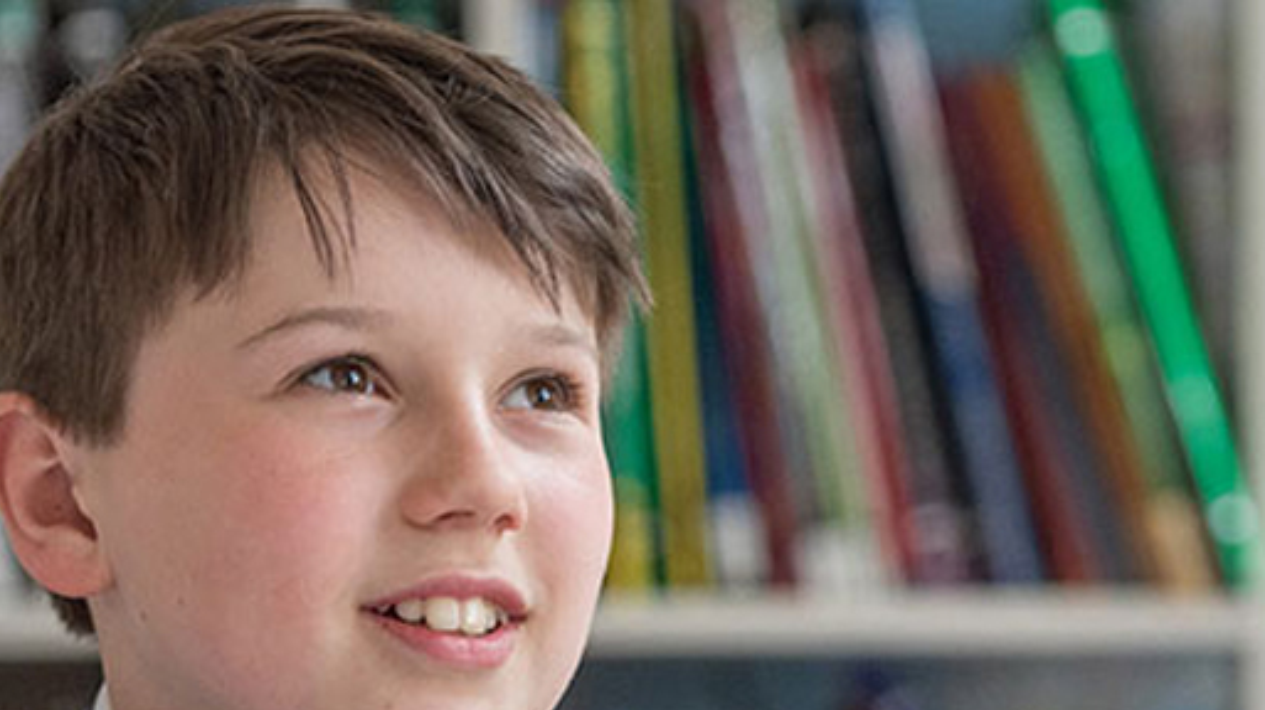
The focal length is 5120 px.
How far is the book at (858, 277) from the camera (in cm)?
173.6
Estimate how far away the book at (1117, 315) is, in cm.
173.5
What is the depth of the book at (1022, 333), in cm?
175.0
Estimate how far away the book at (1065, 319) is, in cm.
174.3
